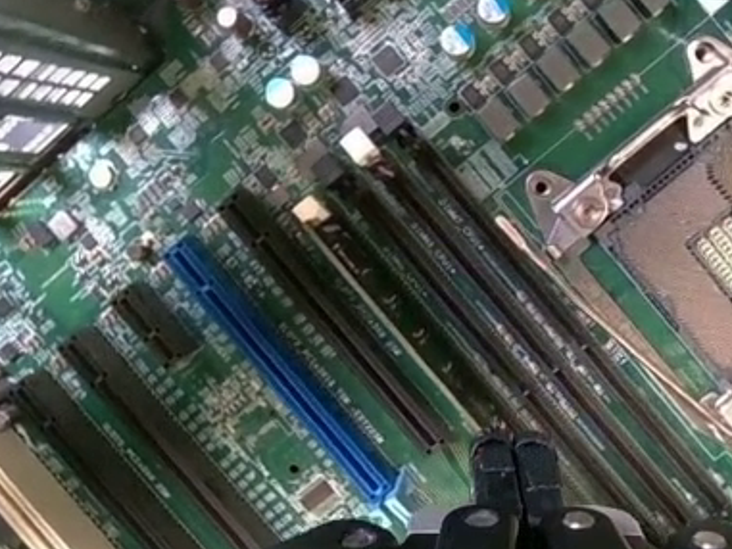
Find the depth of the surface at (133,45). Use cm. Digits only.
20.8

What is the depth value of the surface at (686,542)? Use cm. Digits only.
10.0

please estimate depth for the surface at (160,41)
Use cm. Digits only.
21.6

I'd like the distance from the camera to the surface at (606,263). Use cm. Digits only.
20.2

What's the depth of the surface at (110,102) in this frame? Use cm. Digits only.
21.9

Work out how far the surface at (70,235) is from the camera's viewpoint. Use cm. Digits only.
22.7

Work out how far the surface at (423,440) is from the camera's viewpoint. Use cm. Digits only.
20.7

